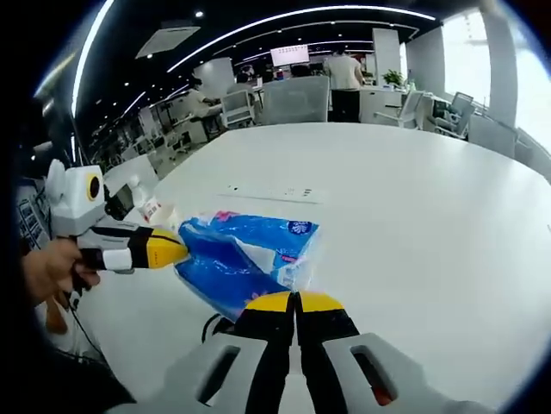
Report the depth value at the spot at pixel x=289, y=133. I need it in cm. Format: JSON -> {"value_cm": 77.8}
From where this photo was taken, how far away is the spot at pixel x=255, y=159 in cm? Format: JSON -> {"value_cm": 62.1}
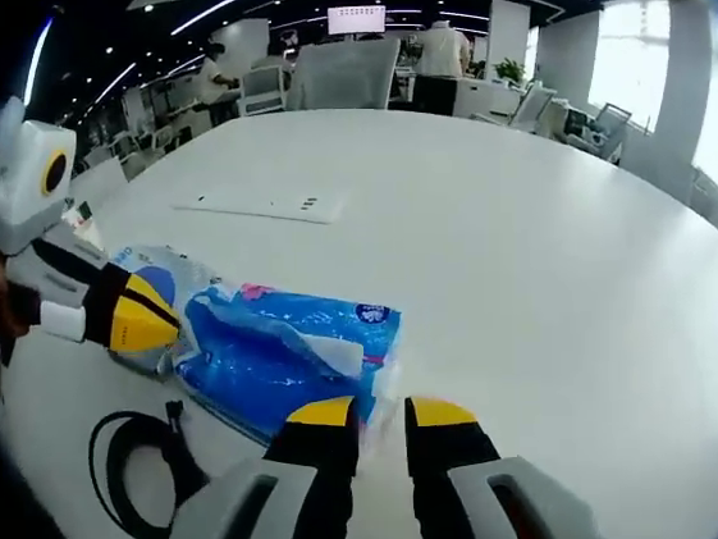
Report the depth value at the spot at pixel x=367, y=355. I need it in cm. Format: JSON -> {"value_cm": 13.9}
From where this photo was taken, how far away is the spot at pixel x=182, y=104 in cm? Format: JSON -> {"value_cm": 340.9}
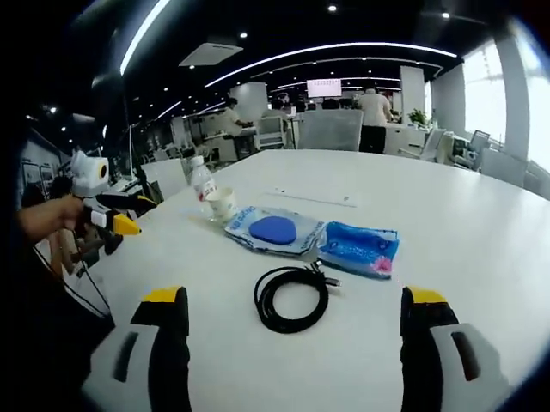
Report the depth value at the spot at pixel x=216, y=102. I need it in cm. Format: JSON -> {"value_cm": 493.4}
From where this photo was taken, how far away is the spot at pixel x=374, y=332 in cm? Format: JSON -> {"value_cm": 18.1}
